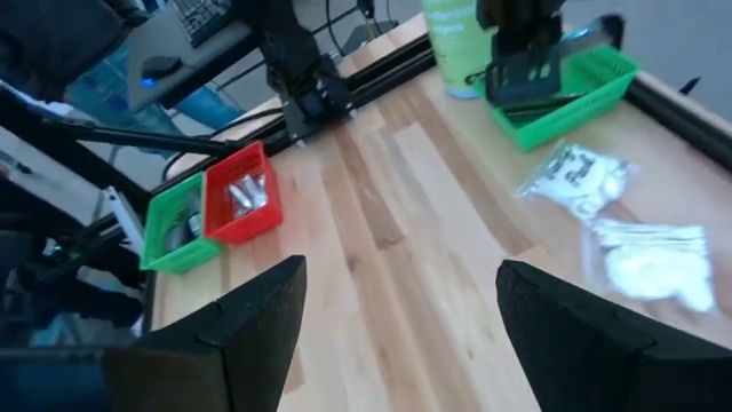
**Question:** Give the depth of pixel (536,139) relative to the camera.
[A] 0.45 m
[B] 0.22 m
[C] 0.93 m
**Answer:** [A]

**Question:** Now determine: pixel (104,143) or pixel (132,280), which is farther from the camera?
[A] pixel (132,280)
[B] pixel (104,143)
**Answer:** [A]

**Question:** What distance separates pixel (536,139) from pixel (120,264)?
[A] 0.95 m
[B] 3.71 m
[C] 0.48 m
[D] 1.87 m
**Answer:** [D]

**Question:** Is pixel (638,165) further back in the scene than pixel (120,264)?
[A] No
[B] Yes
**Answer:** [A]

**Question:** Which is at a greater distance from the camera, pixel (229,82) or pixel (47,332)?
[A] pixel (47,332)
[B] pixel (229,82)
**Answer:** [B]

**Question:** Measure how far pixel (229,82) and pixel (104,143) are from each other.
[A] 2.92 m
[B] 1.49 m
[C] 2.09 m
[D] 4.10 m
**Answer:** [C]

